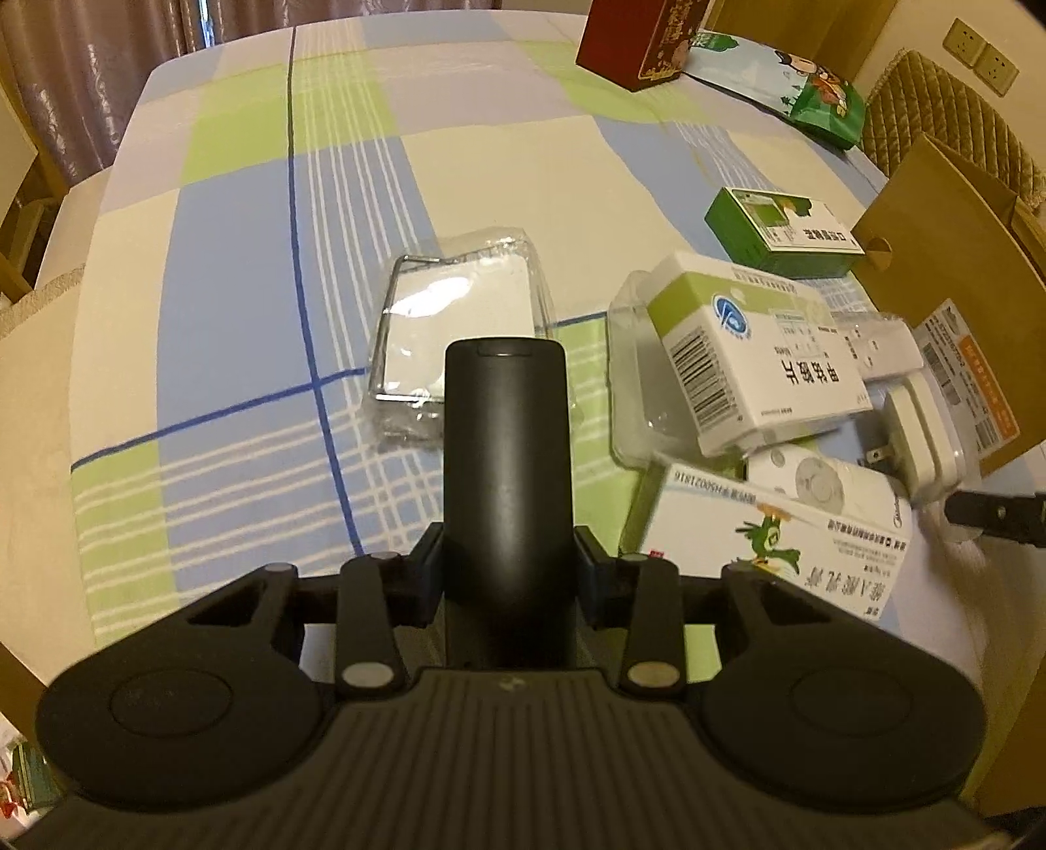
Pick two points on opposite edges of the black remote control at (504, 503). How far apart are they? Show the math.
Physical size: about 3.6 cm
Endpoints: (444, 505), (571, 501)
Apparent size = sqrt((571 - 444)^2 + (505 - 501)^2) = 127 px
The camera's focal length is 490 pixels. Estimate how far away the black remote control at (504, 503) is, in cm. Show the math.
Distance = focal length * physical size / apparent size = 490 * 3.6 / 127 = 13.9 cm
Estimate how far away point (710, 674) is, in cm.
15.3
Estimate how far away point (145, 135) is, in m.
0.245
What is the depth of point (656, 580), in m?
0.090
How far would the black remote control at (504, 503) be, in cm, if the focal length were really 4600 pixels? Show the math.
Distance = focal length * physical size / apparent size = 4600 * 3.6 / 127 = 130.4 cm
